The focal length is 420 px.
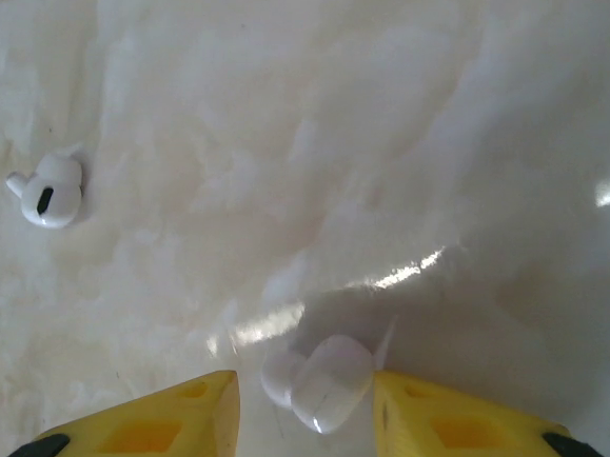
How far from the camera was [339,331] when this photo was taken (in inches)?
3.83

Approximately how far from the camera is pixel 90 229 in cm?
13.0

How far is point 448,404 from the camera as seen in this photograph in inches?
2.86

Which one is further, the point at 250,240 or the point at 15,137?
the point at 15,137

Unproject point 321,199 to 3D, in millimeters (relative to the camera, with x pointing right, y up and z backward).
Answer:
(4, 7, -98)

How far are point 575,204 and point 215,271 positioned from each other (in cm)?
8.3

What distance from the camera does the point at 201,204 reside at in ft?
0.37

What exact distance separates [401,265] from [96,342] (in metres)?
0.10

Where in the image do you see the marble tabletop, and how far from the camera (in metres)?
(388,136), 0.090 metres

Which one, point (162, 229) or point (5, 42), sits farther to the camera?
point (5, 42)

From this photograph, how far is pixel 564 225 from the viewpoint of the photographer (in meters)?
0.08

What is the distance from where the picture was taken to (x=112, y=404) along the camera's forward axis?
130 mm

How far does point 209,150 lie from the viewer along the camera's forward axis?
11.0cm

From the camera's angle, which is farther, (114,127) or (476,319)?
(114,127)

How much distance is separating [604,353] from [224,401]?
72 mm

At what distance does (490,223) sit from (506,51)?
0.03m

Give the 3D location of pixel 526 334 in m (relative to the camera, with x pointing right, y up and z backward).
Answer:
(0.044, -0.021, -0.081)

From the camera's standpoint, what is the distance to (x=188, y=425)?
6.6 cm
